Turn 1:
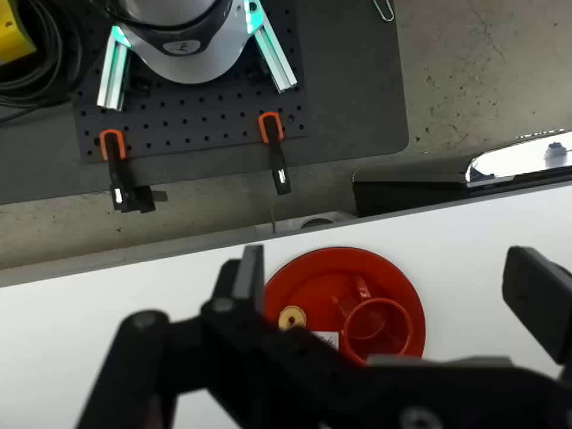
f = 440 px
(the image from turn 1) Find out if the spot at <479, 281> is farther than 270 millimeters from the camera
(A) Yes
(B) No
(A)
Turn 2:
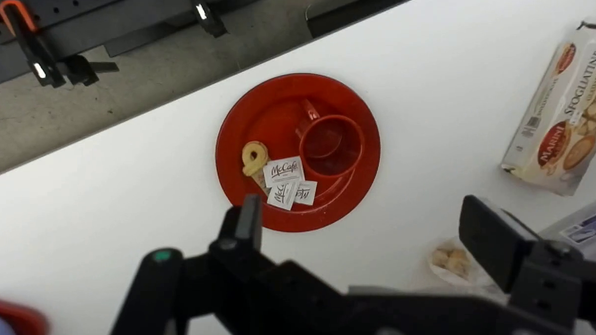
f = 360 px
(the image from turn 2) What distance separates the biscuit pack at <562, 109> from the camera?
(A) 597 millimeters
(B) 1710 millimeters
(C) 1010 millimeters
(A)
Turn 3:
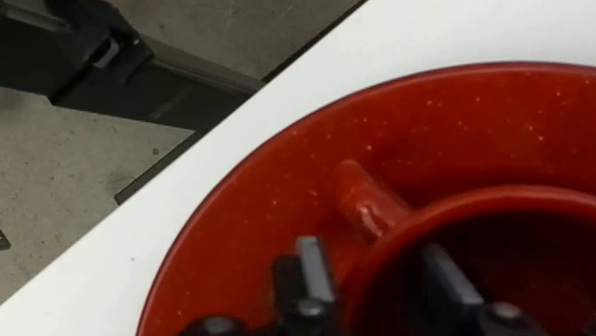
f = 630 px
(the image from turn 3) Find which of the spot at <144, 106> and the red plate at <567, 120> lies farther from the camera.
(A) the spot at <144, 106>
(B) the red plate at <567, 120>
(A)
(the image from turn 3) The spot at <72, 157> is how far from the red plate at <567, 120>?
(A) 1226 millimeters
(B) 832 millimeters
(A)
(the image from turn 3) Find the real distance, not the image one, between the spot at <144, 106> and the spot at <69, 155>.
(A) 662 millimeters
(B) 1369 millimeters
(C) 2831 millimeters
(A)
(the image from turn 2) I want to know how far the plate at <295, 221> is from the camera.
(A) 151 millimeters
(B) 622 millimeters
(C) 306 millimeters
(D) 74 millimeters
(B)
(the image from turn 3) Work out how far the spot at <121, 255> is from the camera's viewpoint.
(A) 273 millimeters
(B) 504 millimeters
(A)
